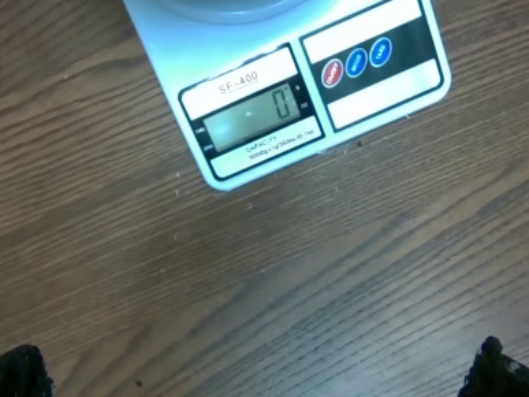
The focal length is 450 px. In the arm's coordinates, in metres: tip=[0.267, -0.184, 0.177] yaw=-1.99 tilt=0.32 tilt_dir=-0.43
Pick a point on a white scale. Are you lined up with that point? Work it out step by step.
White scale: at (293, 81)
Going straight down, the gripper lands at: (262, 227)
Error right in the image ≈ 0.015 m
Error up in the image ≈ 0.086 m
Image right, in the arm's axes = (cos(yaw), sin(yaw)) = (cos(-1.99), sin(-1.99)) = (-0.407, -0.913)
Image up, in the arm's axes = (-sin(yaw), cos(yaw)) = (0.913, -0.407)
Move = error right × image right + error up × image up = 0.015 × (-0.407, -0.913) + 0.086 × (0.913, -0.407) = (0.072, -0.049) m
Goal = tip + move = (0.267, -0.184) + (0.072, -0.049) = (0.339, -0.233) m
Length of the move = √(0.072² + (-0.049)²) = 0.087 m
Lined up (within 0.02 m)? 0.087 ≥ 0.02, so no
